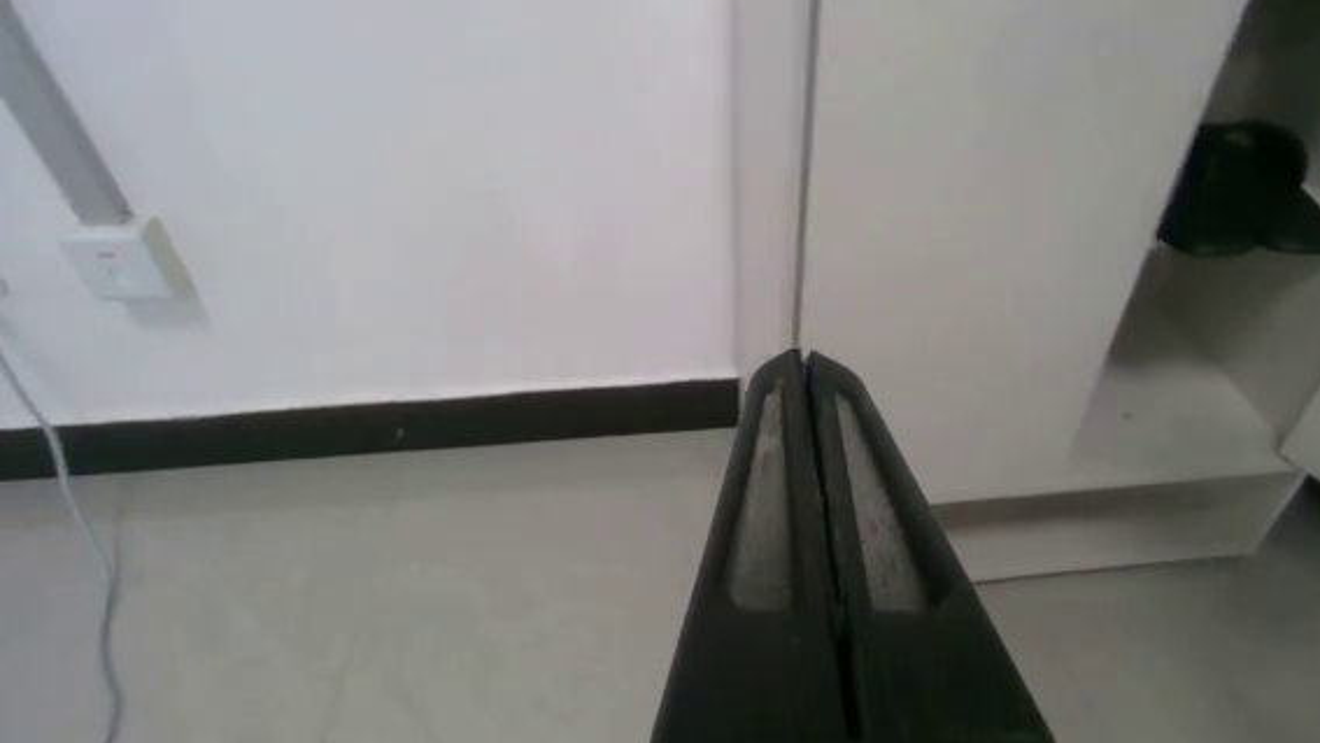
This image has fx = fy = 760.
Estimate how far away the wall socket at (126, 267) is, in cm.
68.8
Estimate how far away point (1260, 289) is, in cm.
70.3
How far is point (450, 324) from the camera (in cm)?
76.2
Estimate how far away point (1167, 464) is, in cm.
68.8
